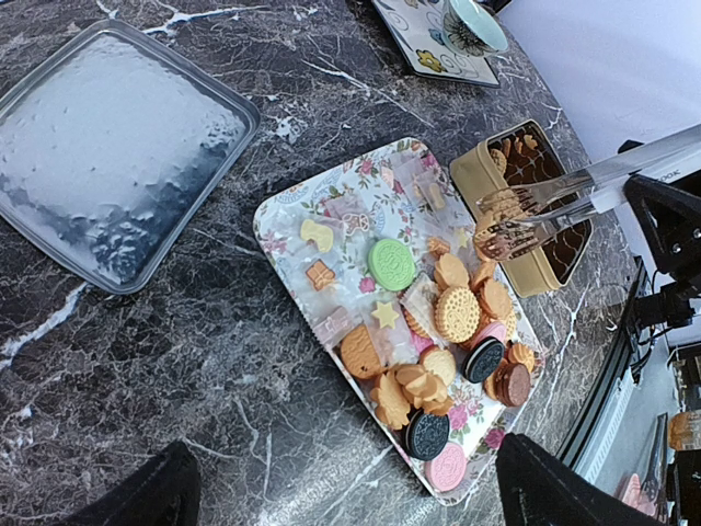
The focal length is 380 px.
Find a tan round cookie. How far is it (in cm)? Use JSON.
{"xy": [358, 356], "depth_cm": 26.5}
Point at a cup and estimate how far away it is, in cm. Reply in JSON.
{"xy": [473, 33], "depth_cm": 41.5}
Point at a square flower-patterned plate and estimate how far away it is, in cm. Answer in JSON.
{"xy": [480, 421], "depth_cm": 32.0}
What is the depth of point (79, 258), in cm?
19.9
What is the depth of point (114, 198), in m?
0.220
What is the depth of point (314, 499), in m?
0.231
